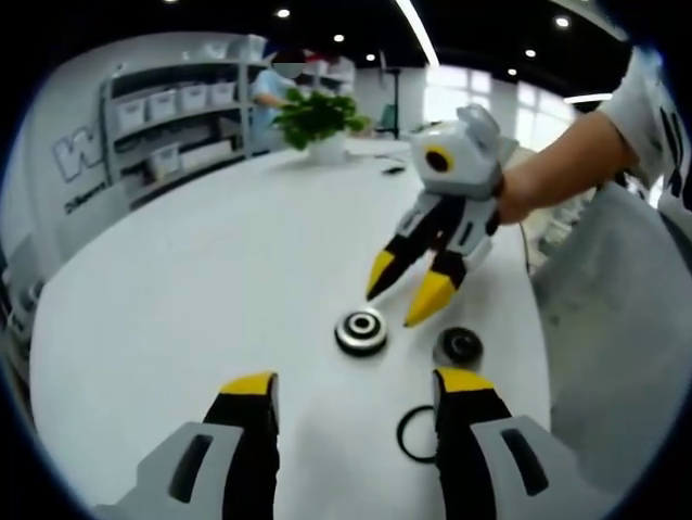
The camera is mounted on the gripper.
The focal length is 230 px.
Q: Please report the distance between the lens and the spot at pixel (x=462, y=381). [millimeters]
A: 84
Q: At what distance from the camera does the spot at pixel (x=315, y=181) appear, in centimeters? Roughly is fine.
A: 61
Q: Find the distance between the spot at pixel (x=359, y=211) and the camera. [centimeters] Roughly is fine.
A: 42
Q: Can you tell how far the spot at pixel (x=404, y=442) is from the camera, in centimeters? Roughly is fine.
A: 11
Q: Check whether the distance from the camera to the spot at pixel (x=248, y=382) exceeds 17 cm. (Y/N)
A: N
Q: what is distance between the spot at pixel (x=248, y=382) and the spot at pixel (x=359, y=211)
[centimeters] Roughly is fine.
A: 37
